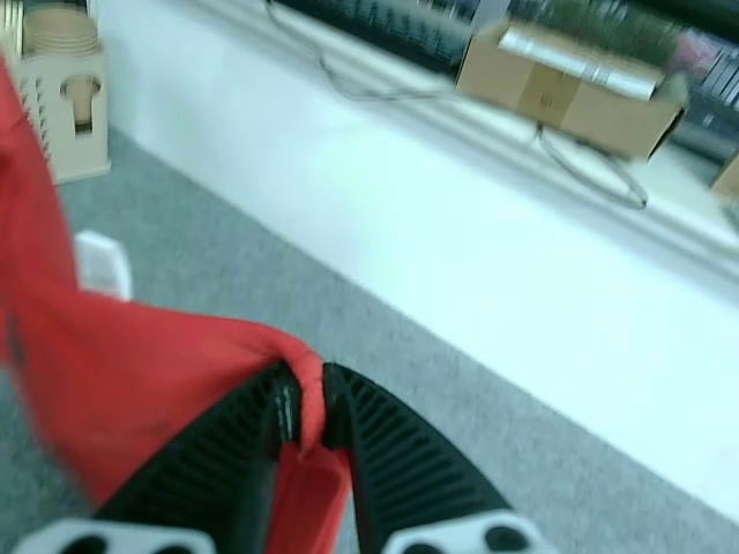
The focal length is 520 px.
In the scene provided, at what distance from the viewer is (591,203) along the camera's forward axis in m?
0.482

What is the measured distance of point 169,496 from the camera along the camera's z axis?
0.275 ft

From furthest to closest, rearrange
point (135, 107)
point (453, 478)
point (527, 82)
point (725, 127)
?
point (135, 107) → point (725, 127) → point (527, 82) → point (453, 478)

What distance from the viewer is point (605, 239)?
0.497 m

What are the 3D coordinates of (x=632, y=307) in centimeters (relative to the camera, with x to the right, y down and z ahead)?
(26.3, 3.6, 51.2)

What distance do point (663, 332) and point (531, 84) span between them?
0.879ft

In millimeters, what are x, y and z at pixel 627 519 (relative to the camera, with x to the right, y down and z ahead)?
(254, 238, 501)

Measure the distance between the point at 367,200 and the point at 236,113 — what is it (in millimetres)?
203

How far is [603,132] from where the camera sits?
0.469 meters

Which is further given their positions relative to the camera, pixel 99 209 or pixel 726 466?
pixel 99 209

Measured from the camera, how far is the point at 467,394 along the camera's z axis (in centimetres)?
57.3

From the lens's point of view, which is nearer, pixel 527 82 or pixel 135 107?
pixel 527 82

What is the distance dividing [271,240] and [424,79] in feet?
0.965

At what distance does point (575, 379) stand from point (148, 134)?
64.1 centimetres

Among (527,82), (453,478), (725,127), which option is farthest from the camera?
(725,127)

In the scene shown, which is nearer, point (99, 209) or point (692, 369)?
point (692, 369)

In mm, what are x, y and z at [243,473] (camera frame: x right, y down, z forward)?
(-21, 35, 91)

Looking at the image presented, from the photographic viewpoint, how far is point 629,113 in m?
0.453

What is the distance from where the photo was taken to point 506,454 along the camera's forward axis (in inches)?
20.66

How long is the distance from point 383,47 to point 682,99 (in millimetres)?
289

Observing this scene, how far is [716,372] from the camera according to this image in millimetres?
498

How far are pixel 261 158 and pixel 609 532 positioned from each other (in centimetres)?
55.2

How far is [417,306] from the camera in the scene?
63.9cm
